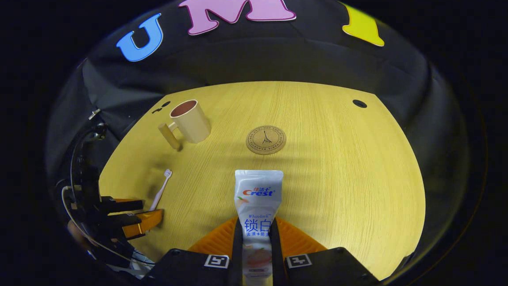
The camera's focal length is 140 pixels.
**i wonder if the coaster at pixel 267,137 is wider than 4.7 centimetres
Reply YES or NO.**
YES

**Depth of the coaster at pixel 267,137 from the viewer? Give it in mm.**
The depth is 347 millimetres.

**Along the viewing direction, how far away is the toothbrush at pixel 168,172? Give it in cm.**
Roughly 30.8 centimetres from the viewpoint.

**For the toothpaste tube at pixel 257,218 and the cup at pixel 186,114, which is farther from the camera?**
Farther: the cup

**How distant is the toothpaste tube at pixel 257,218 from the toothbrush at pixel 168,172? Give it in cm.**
Around 28.6 centimetres, point to point.

